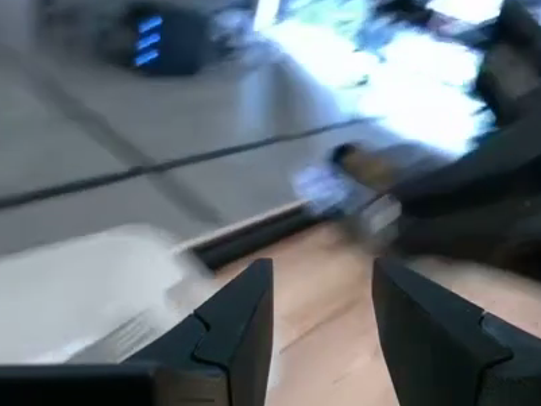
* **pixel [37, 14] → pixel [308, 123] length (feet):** 7.4
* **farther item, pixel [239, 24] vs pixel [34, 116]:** pixel [239, 24]
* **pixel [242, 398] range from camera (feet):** 0.2
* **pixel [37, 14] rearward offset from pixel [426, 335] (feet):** 10.8
